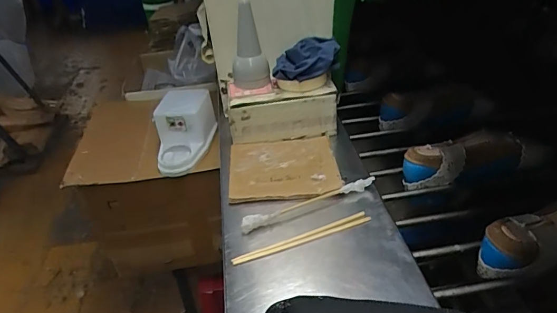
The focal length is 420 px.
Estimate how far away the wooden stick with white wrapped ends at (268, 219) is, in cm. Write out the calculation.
Edge pixels: (240, 227), (375, 178)
Actual span: about 20.6 cm
Span in pixels = sqrt((375 - 240)^2 + (227 - 178)^2) = 144 px
Distance = focal length * actual span / span in pixels = 420 * 20.6 / 144 = 60.1 cm
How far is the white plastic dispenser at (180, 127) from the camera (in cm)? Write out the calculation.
Edge pixels: (184, 89), (184, 174)
Actual span: about 18.1 cm
Span in pixels = 174 - 89 = 85 px
Distance = focal length * actual span / span in pixels = 420 * 18.1 / 85 = 89.4 cm
